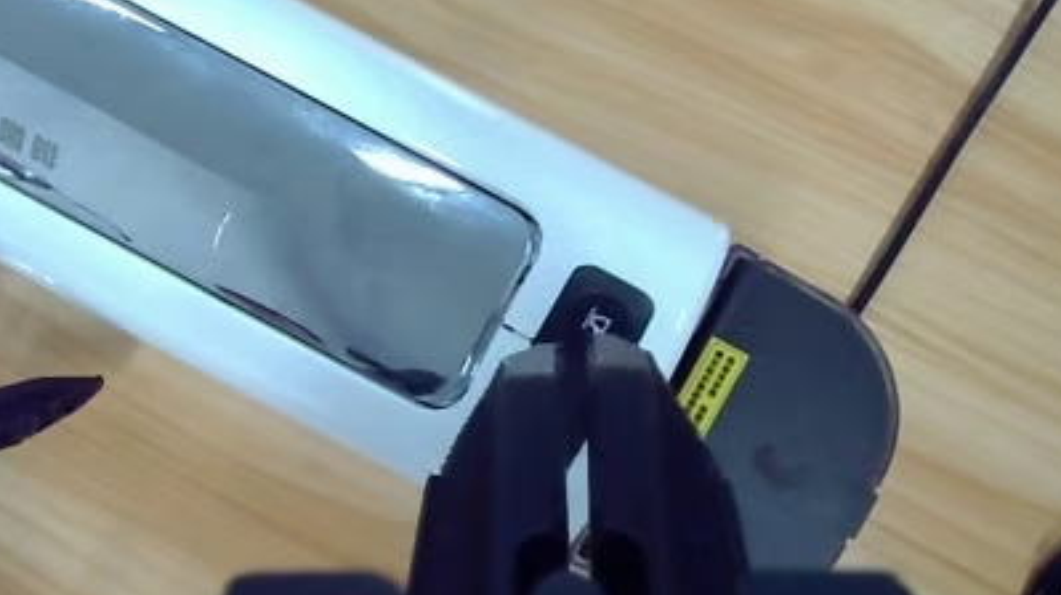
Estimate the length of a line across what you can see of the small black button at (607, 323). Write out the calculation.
Real size ≈ 2.0 cm
Edge pixels: (556, 298), (639, 339)
Size in pixels = √((639 - 556)² + (339 - 298)²) = 93 px
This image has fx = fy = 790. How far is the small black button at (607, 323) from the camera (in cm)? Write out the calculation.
Depth = focal length · real size / size in pixels = 790 · 2.0 / 93 = 17.0 cm
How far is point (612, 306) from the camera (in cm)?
17.4
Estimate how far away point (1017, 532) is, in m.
0.39
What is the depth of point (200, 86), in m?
0.18
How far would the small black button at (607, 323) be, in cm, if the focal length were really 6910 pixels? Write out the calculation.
Depth = focal length · real size / size in pixels = 6910 · 2.0 / 93 = 148.6 cm
